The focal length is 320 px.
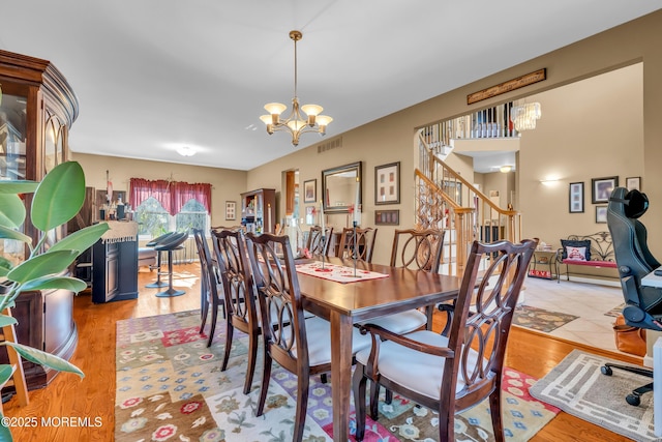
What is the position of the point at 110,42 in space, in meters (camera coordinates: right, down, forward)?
(-1.94, -1.56, 2.78)

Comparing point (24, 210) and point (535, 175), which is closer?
point (24, 210)

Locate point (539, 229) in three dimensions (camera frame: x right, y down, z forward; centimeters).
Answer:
(426, 17, 645)

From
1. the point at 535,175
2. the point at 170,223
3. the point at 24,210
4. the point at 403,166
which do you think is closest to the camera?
the point at 24,210

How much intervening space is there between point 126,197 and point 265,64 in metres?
6.12

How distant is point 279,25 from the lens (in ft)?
8.30

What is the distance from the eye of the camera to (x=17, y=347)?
0.73 metres

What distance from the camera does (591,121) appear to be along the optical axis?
18.9ft

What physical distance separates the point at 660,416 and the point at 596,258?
4.99m

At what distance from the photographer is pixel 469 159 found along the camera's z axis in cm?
747

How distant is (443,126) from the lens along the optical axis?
18.7 ft

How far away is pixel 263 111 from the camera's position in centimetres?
447

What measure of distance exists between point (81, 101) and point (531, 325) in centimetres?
598

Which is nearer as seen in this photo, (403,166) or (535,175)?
(403,166)

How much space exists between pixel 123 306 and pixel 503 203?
31.8 feet

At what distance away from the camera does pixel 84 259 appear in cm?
454

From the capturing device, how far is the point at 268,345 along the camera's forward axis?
1.75 m

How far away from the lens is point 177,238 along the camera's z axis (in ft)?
15.5

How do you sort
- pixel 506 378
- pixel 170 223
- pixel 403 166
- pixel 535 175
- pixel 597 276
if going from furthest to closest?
pixel 170 223, pixel 535 175, pixel 597 276, pixel 403 166, pixel 506 378

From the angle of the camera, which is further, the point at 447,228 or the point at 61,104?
the point at 447,228

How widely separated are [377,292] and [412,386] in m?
0.45

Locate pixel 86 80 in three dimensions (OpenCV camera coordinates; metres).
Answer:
(-2.70, -1.56, 3.49)

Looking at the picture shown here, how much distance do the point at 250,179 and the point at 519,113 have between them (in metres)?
6.70
